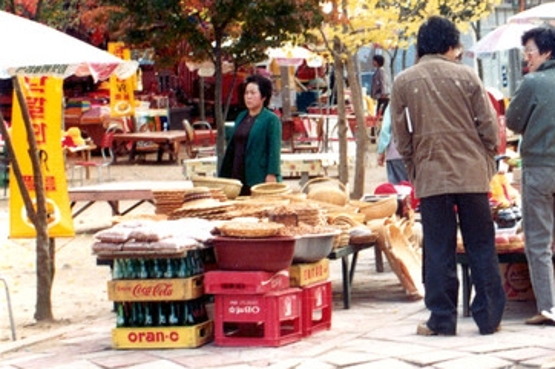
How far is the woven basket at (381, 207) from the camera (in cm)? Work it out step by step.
Edges: (359, 212), (398, 204)
Physical size ≈ 31.5 cm
Size in pixels = √((398 - 359)² + (212 - 204)²) = 40 px
Focal length ≈ 1320 px
Distance = focal length × physical size / size in pixels = 1320 × 31.5 / 40 = 1039.5 cm
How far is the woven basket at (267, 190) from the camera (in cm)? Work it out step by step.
Edges: (250, 190), (288, 189)
Physical size ≈ 28.0 cm
Size in pixels = √((288 - 250)² + (190 - 189)²) = 38 px
Distance = focal length × physical size / size in pixels = 1320 × 28.0 / 38 = 972.6 cm
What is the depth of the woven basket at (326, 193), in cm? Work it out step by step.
Edges: (304, 190), (348, 197)
Physical size ≈ 36.0 cm
Size in pixels = √((348 - 304)² + (197 - 190)²) = 45 px
Distance = focal length × physical size / size in pixels = 1320 × 36.0 / 45 = 1056.0 cm
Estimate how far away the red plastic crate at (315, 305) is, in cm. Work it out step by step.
Edges: (317, 283), (317, 332)
Physical size ≈ 32.9 cm
Size in pixels = 332 - 283 = 49 px
Distance = focal length × physical size / size in pixels = 1320 × 32.9 / 49 = 886.3 cm
